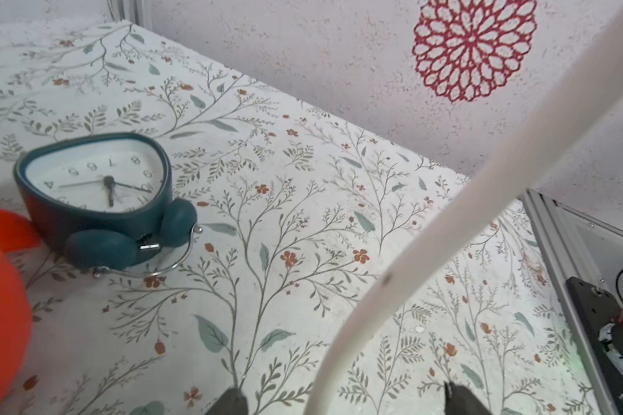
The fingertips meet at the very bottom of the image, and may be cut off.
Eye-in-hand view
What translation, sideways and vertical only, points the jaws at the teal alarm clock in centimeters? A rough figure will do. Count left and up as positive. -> [17, 2]
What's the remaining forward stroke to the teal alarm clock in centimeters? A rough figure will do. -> 13
